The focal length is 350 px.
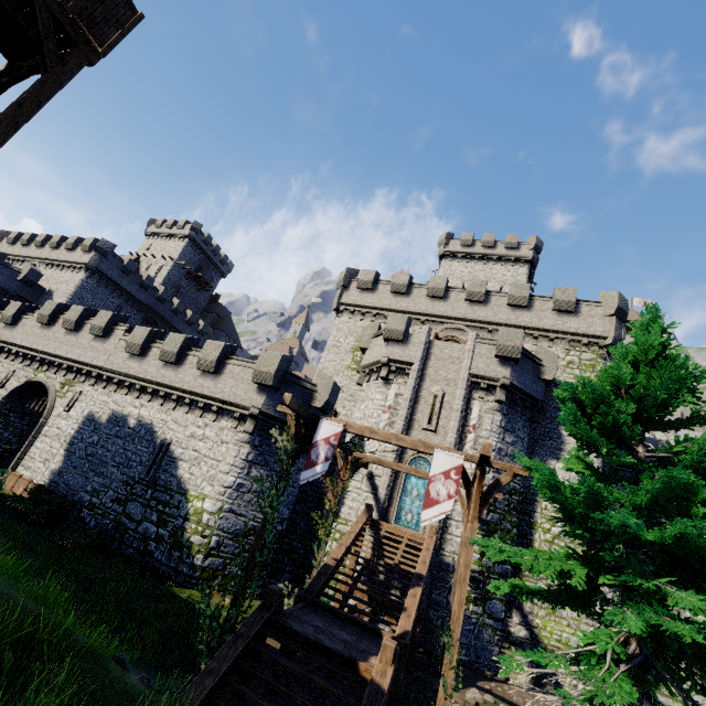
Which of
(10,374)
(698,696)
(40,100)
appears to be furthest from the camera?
(10,374)

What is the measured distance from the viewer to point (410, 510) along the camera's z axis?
62.1ft

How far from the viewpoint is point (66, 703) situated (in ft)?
12.0

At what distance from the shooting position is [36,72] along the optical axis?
32.7ft

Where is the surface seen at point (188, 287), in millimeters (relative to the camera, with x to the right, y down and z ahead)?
(-27944, -11121, 59812)

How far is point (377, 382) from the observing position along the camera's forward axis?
23.1 m

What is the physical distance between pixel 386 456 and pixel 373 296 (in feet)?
46.5

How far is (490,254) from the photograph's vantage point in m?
41.6

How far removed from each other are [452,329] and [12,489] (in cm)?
2986

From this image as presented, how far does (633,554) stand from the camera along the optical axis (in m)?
6.48

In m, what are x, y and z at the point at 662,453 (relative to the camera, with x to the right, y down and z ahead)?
(6.61, 2.16, 7.54)

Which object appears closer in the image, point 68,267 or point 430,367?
point 430,367

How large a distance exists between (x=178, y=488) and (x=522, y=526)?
62.3 ft

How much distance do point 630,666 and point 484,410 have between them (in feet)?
49.3

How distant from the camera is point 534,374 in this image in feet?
70.5

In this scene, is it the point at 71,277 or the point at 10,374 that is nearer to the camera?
the point at 10,374

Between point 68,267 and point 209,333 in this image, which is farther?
point 209,333

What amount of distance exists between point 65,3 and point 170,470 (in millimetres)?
18218

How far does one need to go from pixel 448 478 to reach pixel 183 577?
14.0 m

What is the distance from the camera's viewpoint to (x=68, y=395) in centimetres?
2317

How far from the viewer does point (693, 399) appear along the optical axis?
279 inches

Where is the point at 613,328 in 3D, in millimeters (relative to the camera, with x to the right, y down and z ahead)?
(17218, -1638, 23297)

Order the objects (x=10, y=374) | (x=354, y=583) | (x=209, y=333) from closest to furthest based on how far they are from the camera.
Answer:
(x=354, y=583)
(x=10, y=374)
(x=209, y=333)
